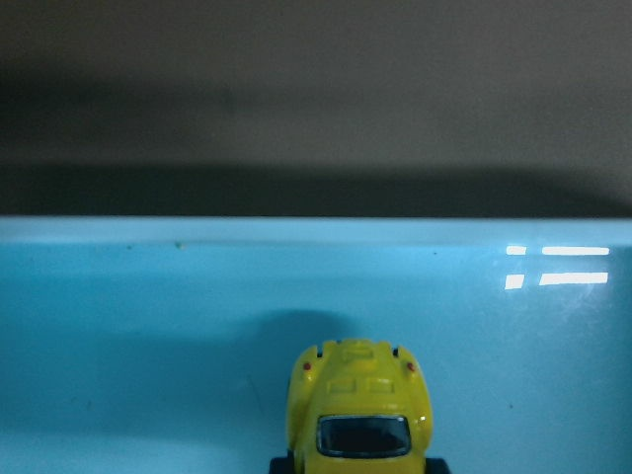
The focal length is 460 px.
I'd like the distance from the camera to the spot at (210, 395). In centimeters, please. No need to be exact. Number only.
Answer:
18
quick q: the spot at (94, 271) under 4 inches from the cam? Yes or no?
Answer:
no
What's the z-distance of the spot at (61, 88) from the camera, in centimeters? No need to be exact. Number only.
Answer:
18
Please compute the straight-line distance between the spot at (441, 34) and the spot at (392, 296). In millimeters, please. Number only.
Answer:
103
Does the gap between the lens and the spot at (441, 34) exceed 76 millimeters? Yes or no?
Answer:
yes
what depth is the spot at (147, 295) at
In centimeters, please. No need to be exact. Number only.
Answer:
18
